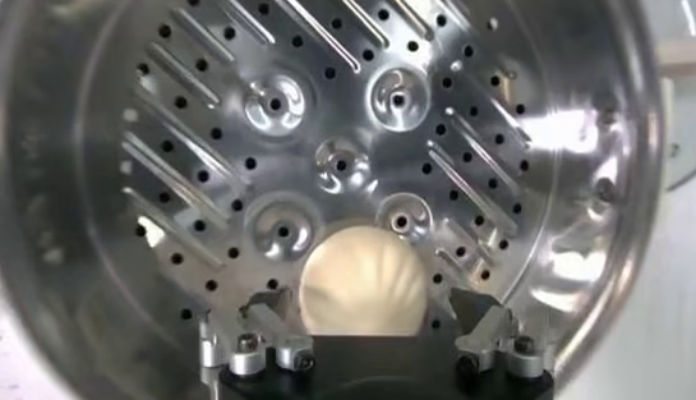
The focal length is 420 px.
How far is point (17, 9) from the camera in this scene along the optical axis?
0.501ft

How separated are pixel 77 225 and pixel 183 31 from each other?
114 millimetres

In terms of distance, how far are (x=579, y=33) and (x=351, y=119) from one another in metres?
0.131

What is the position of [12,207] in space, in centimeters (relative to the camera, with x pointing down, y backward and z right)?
(0.3, -16.5, -13.2)

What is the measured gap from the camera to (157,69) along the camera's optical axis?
0.225m

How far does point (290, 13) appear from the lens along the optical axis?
0.232 m

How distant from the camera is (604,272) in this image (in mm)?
217

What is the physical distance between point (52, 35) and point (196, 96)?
6.9 centimetres

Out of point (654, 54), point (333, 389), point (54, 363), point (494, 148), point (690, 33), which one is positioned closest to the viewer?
point (333, 389)

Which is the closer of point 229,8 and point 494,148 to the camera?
point 229,8

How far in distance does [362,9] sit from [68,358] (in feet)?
0.734

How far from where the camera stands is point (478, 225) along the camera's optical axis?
26.9 cm

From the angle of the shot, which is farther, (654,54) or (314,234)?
(314,234)

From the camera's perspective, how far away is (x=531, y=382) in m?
0.140

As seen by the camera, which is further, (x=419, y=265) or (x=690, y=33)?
(x=690, y=33)

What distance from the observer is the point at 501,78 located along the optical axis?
26.0 centimetres

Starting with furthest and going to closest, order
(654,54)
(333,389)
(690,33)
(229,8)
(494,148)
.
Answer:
(690,33) → (494,148) → (229,8) → (654,54) → (333,389)

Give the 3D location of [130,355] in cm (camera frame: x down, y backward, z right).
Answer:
(7.6, -20.5, -10.7)

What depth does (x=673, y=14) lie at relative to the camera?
428mm

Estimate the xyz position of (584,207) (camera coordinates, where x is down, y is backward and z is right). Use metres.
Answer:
(0.005, -0.243, 0.139)

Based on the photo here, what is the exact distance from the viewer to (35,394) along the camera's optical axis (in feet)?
1.223

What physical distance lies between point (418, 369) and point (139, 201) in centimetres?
17.3

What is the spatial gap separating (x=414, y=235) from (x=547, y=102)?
0.386 feet
